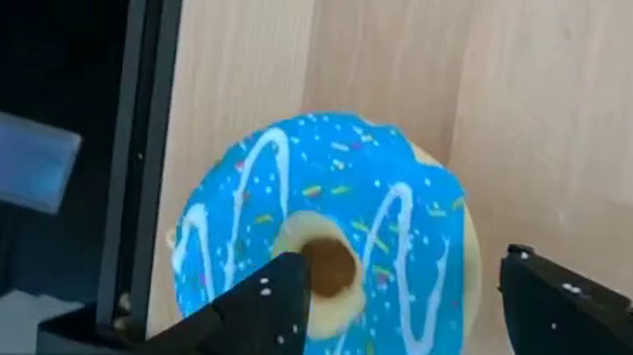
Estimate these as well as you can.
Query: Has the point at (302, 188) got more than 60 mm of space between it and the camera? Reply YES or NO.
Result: YES.
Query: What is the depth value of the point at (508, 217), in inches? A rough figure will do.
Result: 5 in from the camera.
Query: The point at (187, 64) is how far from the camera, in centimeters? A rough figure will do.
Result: Somewhere near 15 cm.
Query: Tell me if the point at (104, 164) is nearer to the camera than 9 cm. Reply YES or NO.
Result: NO.
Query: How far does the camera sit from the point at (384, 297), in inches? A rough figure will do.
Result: Close to 4 in.
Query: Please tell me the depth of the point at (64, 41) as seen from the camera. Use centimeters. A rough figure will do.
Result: Maybe 17 cm.
